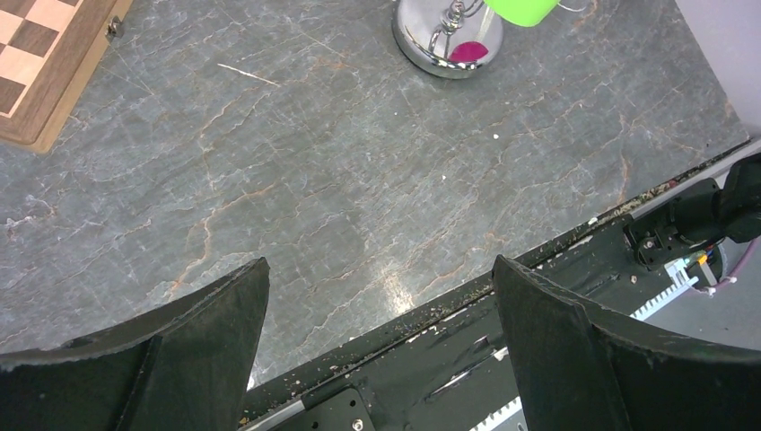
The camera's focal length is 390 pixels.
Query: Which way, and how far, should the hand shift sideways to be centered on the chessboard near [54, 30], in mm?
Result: About 312 mm left.
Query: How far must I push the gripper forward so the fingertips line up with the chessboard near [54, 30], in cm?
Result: 28.9 cm from the fingertips.
